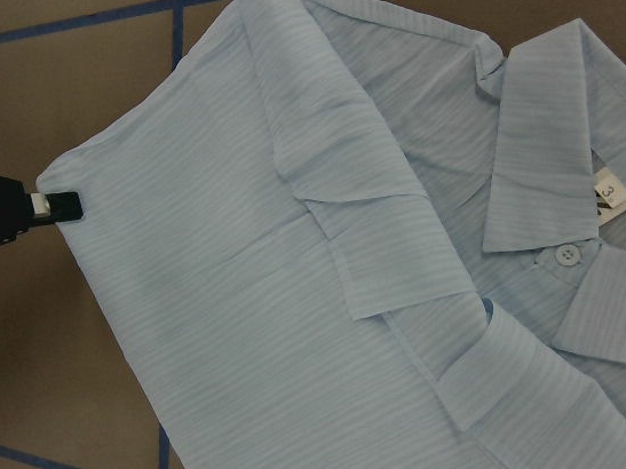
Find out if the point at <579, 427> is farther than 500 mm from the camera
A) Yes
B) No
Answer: B
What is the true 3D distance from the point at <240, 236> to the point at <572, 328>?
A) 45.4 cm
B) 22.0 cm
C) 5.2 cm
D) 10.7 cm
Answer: B
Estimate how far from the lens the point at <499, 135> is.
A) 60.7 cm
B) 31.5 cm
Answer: B
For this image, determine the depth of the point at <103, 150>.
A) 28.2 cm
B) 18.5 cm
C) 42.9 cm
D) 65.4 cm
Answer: C
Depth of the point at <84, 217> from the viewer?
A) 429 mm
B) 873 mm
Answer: A
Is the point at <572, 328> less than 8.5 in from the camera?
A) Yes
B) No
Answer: B
